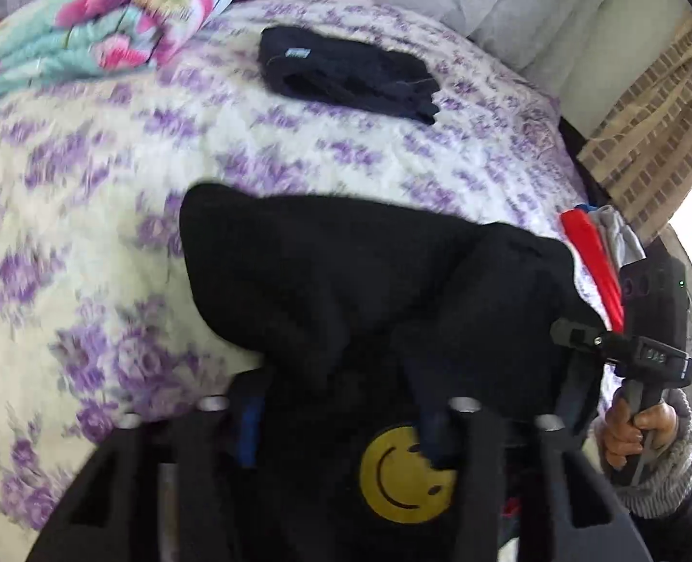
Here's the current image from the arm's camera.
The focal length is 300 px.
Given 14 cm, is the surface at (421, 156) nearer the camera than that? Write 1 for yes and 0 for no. 0
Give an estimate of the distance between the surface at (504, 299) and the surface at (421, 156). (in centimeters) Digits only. 21
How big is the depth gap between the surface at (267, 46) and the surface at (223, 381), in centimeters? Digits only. 16
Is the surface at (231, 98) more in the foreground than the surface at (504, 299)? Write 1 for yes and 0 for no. 0
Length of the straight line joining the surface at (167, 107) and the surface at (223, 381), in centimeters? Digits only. 22
